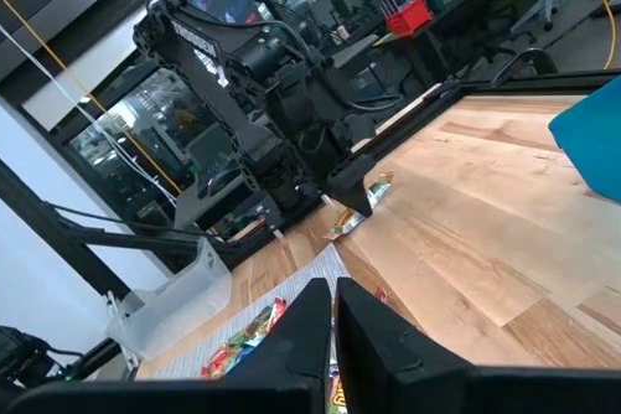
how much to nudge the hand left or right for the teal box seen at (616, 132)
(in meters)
right: 0.263 m
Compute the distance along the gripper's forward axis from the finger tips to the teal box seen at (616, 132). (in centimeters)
about 24.2 cm
